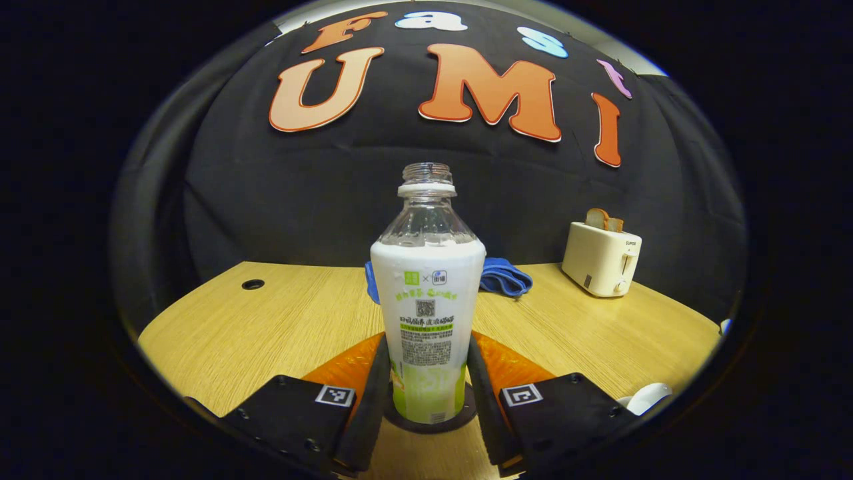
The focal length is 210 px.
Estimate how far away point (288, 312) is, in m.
0.264
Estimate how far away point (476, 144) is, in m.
0.379
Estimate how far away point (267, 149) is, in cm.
33.5
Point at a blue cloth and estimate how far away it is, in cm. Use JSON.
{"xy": [504, 281], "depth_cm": 34.7}
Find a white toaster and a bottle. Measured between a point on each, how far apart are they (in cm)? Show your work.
White toaster: at (602, 252), depth ~ 32.3 cm
Bottle: at (428, 252), depth ~ 8.2 cm
Difference across the image ~ 36.1 cm
Depth difference = 32.3 - 8.2 = 24.1 cm
Total distance = sqrt(difference across the image**2 + depth difference**2) = sqrt(36.1**2 + 24.1**2) = 43.4 cm
